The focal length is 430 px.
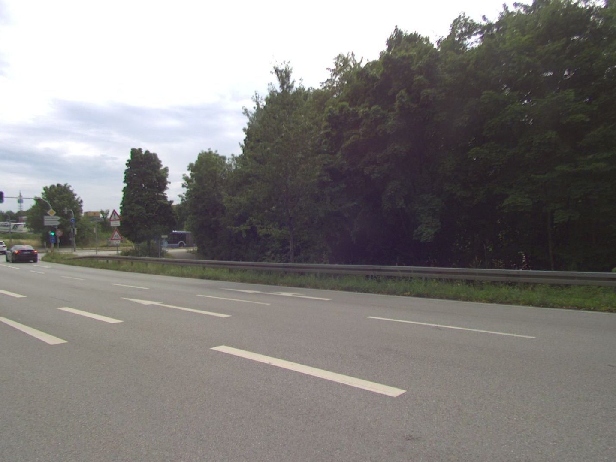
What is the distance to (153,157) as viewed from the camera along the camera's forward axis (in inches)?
1731

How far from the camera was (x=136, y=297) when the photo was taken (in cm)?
1239

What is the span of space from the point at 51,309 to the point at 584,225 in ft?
69.7

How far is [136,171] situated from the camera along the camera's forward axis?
42539 millimetres

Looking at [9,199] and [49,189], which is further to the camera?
[49,189]

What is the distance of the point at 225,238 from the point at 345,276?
23.1 meters

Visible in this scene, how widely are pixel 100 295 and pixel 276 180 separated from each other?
907cm

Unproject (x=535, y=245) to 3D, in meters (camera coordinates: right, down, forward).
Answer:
(10.69, 0.66, 20.89)

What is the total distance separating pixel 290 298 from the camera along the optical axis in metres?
12.0

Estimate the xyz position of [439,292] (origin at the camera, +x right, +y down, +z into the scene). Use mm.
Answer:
(3594, 1648, 11952)

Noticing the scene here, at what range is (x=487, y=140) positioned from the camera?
18.4m

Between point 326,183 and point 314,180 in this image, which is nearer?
point 314,180

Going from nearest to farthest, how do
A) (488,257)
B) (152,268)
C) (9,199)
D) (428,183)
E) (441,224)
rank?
(441,224) < (428,183) < (488,257) < (152,268) < (9,199)

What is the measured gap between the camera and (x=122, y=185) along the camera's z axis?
43.0m

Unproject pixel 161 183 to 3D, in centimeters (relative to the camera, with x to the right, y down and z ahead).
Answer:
(-1540, -483, 4407)

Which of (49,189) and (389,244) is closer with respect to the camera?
(389,244)

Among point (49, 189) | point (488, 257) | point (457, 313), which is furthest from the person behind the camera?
point (49, 189)

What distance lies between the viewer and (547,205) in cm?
1920

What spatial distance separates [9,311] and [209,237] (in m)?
34.6

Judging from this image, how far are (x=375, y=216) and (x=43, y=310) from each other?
18.5m

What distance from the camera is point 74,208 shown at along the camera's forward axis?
230 ft

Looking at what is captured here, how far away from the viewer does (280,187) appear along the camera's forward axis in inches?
723

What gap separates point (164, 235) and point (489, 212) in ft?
107
